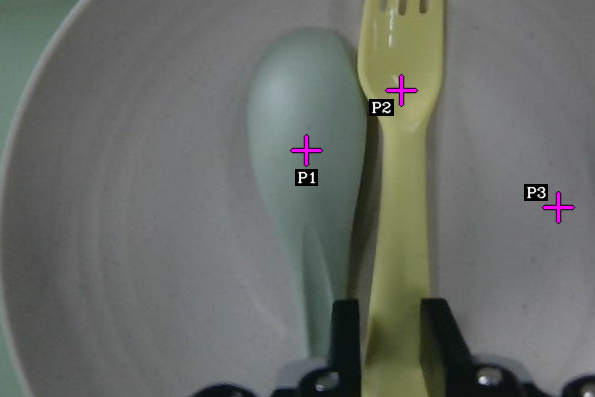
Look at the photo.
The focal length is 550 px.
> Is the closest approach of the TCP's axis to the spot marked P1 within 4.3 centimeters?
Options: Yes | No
No
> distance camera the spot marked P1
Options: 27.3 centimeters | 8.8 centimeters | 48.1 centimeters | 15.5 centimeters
15.5 centimeters
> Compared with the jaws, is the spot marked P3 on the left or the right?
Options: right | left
right
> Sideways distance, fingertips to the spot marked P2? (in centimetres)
right by 0.3 centimeters
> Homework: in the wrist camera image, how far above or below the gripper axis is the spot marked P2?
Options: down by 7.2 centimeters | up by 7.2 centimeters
up by 7.2 centimeters
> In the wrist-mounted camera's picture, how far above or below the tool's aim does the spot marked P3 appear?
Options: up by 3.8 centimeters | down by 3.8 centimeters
up by 3.8 centimeters
